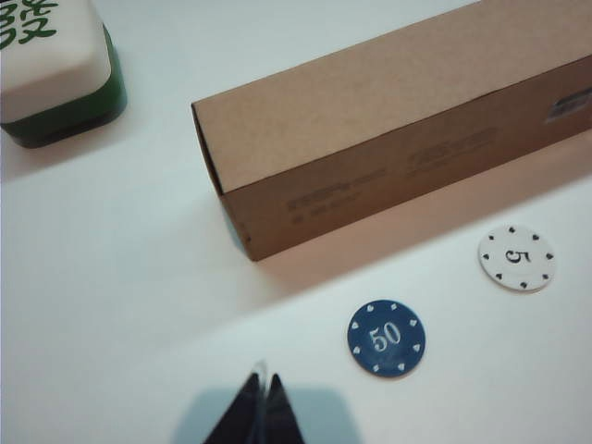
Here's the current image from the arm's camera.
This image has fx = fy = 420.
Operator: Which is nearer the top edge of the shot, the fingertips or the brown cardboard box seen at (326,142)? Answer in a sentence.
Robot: The brown cardboard box seen at (326,142) is nearer the top of the shot than the fingertips.
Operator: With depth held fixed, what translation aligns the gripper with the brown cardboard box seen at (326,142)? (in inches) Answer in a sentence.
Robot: Getting the TCP in line with the brown cardboard box takes 0.7 inches to the right and 0.7 inches up.
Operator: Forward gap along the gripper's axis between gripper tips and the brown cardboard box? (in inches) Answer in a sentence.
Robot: Along the gripper's pointing direction, the brown cardboard box lies ahead of the fingertips by 4.9 inches.
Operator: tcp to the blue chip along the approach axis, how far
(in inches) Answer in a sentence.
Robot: The fingertips would come level with the blue chip after a forward move of 3.7 inches.
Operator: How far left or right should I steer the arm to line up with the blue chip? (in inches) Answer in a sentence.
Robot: With respect to the gripper tips, the lateral displacement of the blue chip is 1.9 inches to the right.
